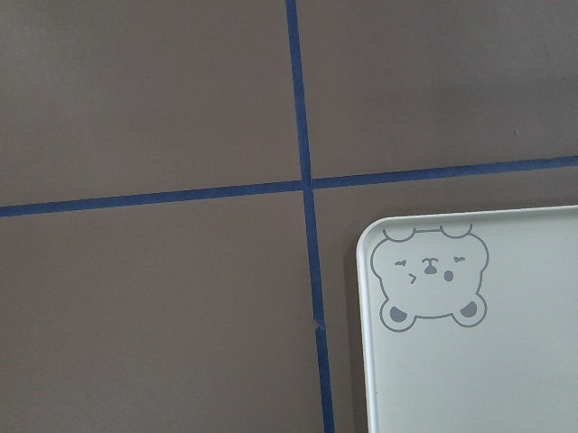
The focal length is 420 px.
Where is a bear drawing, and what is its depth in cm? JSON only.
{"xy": [428, 271], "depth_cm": 40.3}
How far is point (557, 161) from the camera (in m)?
0.406
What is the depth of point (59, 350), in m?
0.406
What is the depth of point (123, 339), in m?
0.405
